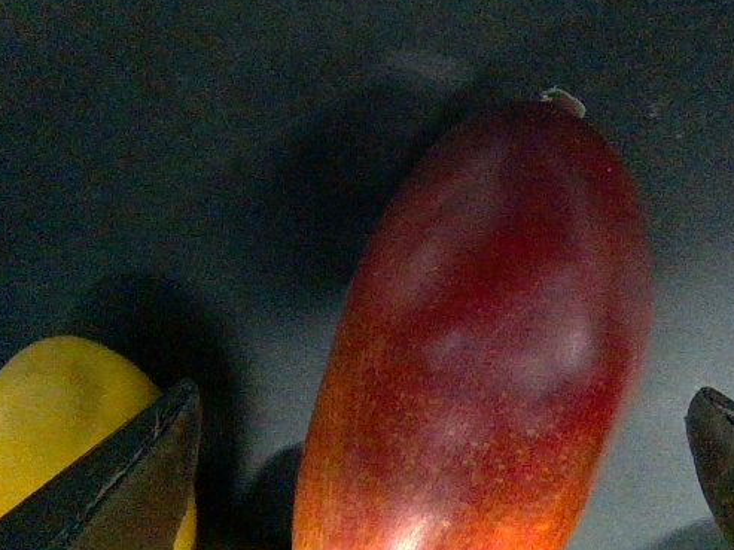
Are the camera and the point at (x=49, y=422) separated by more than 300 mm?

Nope.

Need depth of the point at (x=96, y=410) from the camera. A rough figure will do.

About 145 mm.

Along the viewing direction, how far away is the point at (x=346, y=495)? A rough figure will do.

I'd say 97 mm.

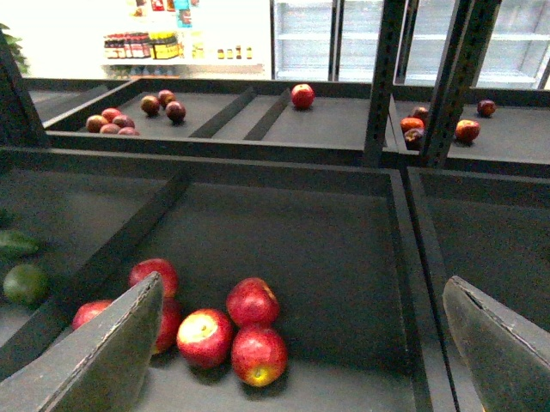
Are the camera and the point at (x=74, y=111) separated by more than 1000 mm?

Yep.

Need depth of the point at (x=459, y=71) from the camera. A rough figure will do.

About 752 mm.

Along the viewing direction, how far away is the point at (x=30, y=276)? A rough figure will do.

I'd say 589 mm.

